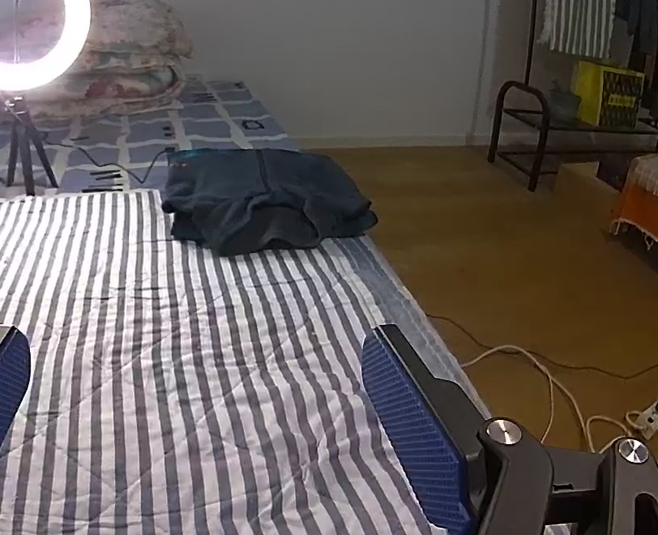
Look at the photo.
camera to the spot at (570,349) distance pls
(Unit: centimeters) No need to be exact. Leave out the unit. 106
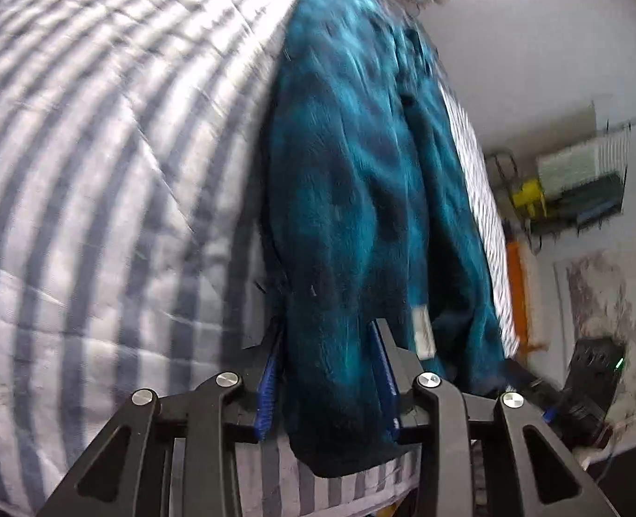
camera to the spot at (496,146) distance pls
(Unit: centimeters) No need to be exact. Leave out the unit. 200
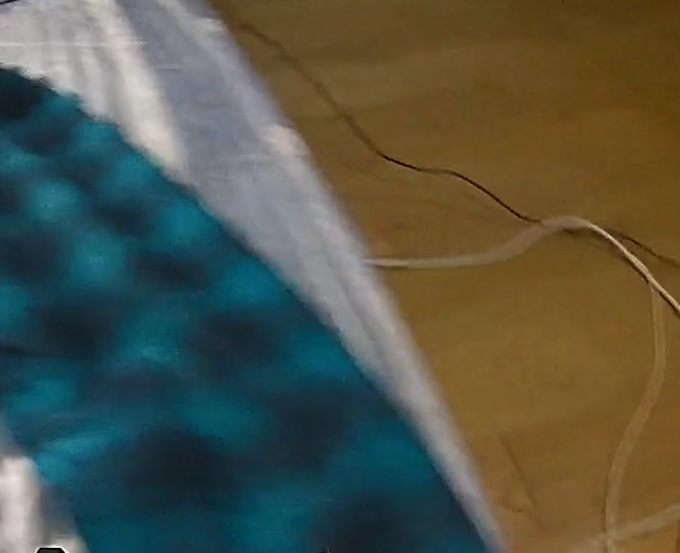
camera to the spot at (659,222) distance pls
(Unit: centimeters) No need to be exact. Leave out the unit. 79
